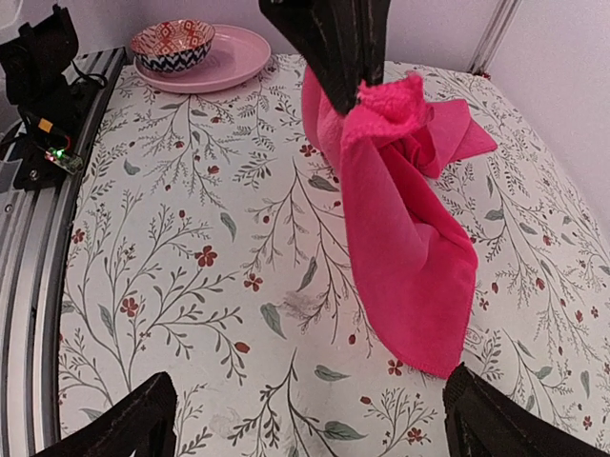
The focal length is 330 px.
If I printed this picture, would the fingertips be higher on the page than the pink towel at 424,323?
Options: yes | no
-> no
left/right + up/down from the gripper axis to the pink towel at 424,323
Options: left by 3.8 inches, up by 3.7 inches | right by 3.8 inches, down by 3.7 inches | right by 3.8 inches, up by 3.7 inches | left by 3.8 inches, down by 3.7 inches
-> right by 3.8 inches, down by 3.7 inches
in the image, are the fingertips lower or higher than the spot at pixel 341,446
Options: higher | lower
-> higher
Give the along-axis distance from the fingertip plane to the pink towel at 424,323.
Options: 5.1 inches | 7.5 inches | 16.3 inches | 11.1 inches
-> 5.1 inches
